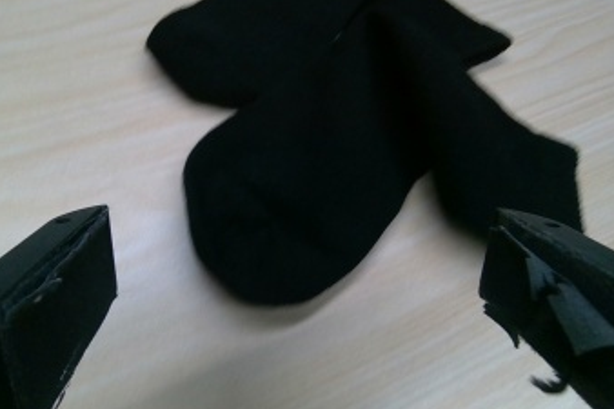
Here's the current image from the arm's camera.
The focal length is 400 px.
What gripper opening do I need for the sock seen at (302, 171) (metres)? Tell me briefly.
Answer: It's about 0.085 meters across.
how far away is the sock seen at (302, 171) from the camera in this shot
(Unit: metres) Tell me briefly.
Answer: The depth is 0.171 meters.
